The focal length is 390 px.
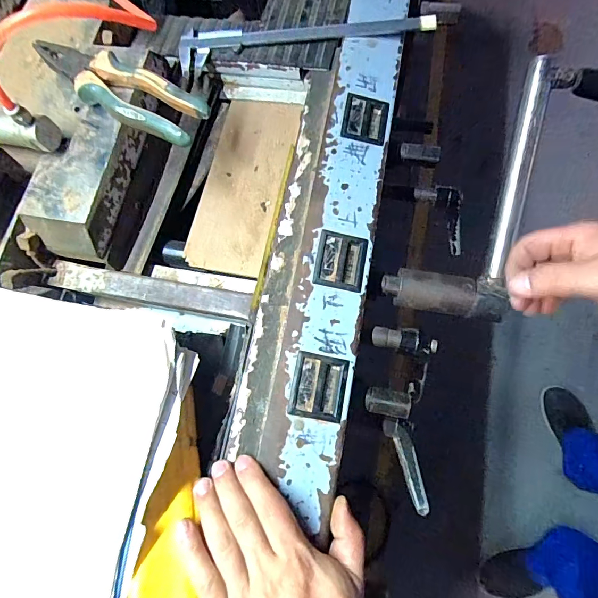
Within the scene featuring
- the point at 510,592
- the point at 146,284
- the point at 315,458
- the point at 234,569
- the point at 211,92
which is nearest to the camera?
the point at 234,569

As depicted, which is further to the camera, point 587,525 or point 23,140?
point 587,525

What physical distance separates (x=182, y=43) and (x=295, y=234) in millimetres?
282

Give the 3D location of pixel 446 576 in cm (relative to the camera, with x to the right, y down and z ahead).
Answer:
(43.1, 81.4, 112.9)

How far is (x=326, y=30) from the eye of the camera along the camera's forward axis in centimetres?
45.2

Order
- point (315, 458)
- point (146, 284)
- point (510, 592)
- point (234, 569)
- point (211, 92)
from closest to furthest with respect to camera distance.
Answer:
point (234, 569), point (315, 458), point (146, 284), point (211, 92), point (510, 592)

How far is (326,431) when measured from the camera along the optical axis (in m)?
0.339

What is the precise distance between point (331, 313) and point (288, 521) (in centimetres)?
17.7

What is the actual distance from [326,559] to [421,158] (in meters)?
0.419

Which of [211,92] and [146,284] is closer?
[146,284]

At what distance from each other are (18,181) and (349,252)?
329mm

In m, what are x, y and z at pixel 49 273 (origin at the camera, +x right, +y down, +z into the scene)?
(-0.261, -0.027, 0.404)

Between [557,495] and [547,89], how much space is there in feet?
3.675

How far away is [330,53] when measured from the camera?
0.454 m

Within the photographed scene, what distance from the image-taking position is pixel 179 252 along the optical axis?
0.445 metres

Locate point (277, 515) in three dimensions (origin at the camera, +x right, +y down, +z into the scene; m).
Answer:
(-0.017, 0.167, 0.297)

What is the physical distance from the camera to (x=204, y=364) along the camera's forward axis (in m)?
0.380

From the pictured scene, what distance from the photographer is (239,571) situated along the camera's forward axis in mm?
278

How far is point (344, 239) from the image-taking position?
1.262ft

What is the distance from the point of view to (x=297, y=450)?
33.4 centimetres

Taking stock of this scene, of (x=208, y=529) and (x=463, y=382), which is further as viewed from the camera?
(x=463, y=382)

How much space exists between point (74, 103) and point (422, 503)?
0.534 meters

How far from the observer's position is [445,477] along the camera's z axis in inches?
47.31
